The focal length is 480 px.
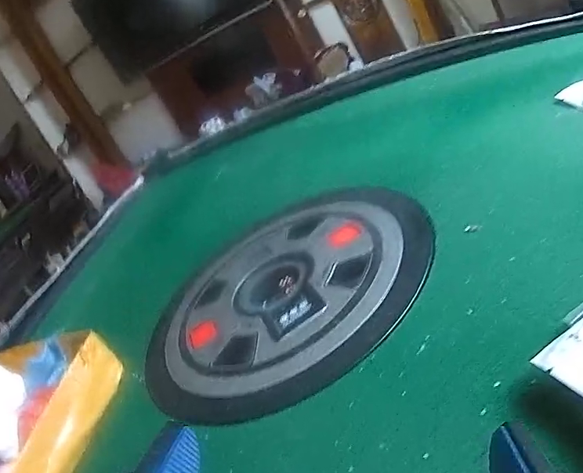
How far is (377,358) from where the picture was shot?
232mm

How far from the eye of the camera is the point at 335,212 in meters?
0.381

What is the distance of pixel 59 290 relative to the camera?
617 mm

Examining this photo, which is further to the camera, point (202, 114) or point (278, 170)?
point (202, 114)

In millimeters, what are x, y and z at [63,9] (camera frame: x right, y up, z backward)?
(-1454, 1478, -2570)

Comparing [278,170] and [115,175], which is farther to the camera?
[115,175]

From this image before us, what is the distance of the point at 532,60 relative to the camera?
0.460 m

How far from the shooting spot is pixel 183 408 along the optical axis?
277mm

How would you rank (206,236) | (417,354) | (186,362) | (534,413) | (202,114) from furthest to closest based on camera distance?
1. (202,114)
2. (206,236)
3. (186,362)
4. (417,354)
5. (534,413)

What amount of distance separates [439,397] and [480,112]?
30.3cm

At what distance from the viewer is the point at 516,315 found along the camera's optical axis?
208 mm

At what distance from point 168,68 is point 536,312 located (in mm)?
2808

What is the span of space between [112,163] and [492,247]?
10.463 ft

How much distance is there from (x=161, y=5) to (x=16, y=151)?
1.709 meters

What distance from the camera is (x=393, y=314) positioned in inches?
9.95

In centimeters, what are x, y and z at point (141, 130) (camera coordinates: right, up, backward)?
(-98.1, 71.0, -300.9)

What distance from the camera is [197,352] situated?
32.0 cm

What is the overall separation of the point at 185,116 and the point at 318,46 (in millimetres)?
933

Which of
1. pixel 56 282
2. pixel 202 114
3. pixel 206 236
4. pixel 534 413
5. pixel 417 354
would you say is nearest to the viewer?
pixel 534 413

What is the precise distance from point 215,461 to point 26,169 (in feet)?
12.149

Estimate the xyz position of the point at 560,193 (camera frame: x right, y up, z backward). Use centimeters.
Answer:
(16.3, 3.1, -26.2)

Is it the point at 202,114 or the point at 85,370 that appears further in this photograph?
the point at 202,114

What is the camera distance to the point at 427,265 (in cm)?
27.0
